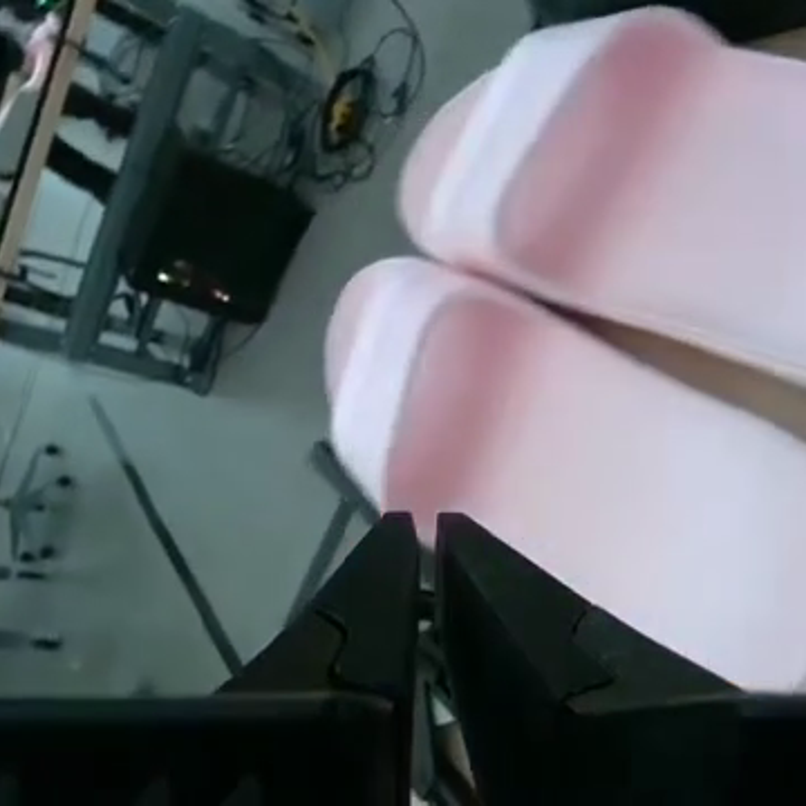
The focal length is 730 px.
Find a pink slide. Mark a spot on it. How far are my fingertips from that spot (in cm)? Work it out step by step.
Where the fingertips would meet: at (418, 537), depth ≈ 11.0 cm
Pink slide: at (789, 211), depth ≈ 19.8 cm
Forward = object depth - fingertip depth = 19.8 - 11.0 = 8.8 cm
Right of the fingertips ≈ 11.1 cm
Down from the fingertips ≈ -7.4 cm
Total distance = √(forward² + right² + down²) = √(8.8² + 11.1² + (-7.4)²) = 16.0 cm
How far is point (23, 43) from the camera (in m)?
2.445
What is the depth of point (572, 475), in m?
0.236
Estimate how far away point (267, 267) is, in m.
2.480
